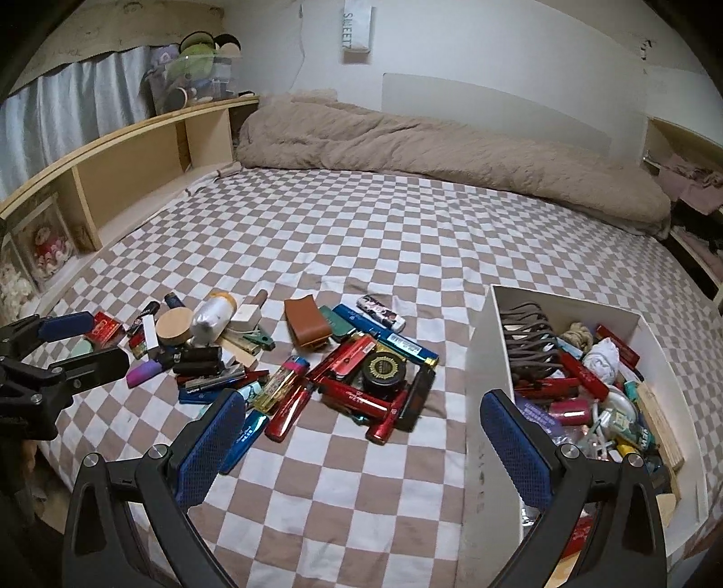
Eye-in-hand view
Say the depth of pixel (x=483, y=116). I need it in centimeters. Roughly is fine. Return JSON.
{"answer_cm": 91}
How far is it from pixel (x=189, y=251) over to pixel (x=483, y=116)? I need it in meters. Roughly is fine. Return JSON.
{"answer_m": 1.21}
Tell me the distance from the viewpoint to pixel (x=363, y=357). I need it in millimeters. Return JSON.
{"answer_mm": 328}
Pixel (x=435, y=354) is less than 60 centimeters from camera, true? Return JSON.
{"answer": true}
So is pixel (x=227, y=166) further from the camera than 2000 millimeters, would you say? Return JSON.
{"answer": false}
